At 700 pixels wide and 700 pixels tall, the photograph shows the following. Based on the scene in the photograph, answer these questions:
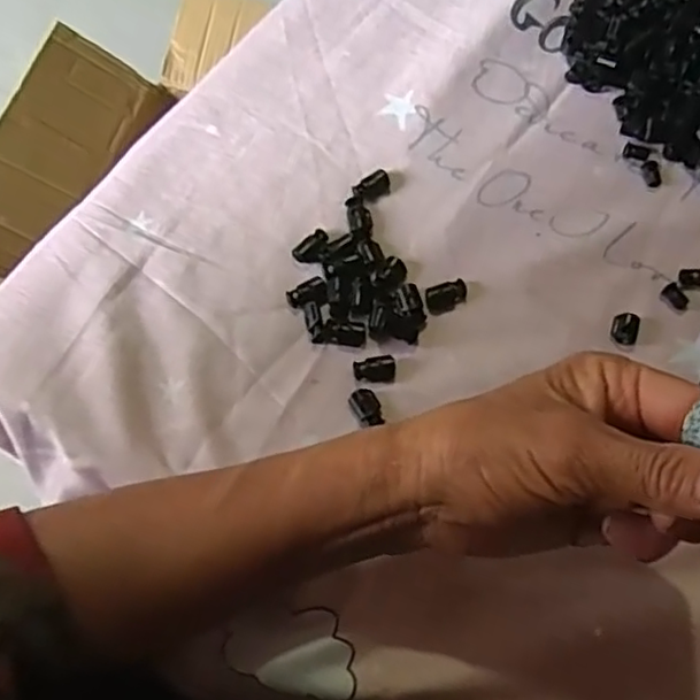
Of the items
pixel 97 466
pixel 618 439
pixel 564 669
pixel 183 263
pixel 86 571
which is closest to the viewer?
pixel 618 439

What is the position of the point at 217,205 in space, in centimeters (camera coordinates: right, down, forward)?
(-7.3, -8.0, 40.2)

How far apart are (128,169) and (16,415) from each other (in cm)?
15.1

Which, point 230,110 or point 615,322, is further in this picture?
point 230,110

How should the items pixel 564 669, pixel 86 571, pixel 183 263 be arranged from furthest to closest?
pixel 183 263
pixel 564 669
pixel 86 571

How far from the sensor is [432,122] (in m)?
0.420

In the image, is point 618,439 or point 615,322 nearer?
point 618,439

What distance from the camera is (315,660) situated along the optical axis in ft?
1.012

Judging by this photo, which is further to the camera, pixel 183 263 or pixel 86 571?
pixel 183 263

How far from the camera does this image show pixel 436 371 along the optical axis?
363mm

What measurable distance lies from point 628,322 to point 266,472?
0.675 feet

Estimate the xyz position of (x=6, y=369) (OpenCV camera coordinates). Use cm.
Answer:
(-17.2, 1.0, 36.8)

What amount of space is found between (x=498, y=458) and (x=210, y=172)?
0.823ft

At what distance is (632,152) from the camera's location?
40.9 cm

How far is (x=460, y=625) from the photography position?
309mm

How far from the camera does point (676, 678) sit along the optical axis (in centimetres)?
30.4

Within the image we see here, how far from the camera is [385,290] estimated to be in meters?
0.378

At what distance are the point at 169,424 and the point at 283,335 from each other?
72 mm

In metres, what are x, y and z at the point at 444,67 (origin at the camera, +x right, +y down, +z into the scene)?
(0.056, -0.168, 0.433)

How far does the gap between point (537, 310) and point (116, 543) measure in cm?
23.1

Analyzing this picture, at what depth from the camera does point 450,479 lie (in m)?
0.251

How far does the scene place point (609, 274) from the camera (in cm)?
38.2

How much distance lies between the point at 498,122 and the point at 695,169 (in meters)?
0.115
